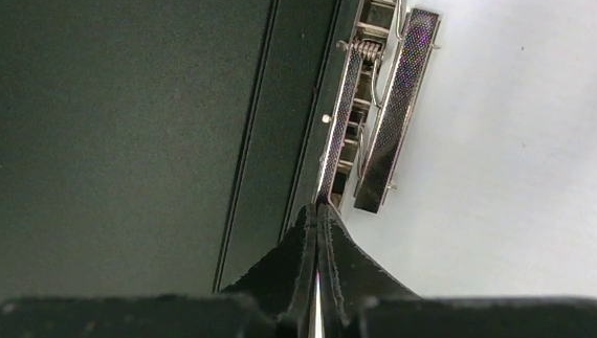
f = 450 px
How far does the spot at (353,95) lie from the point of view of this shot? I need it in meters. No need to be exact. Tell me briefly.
Close to 0.15 m.
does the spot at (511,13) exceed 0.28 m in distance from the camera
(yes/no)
No.
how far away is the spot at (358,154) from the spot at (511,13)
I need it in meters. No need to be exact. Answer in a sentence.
My estimate is 0.07 m.
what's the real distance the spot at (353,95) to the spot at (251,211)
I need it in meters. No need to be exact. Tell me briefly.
About 0.05 m, straight-line.
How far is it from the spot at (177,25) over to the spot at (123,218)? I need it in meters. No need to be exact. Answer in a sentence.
My estimate is 0.07 m.
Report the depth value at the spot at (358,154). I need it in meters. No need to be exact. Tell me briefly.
Close to 0.15 m.
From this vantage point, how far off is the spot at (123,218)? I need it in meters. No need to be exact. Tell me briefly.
0.17 m.
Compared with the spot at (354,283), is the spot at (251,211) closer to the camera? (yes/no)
No.
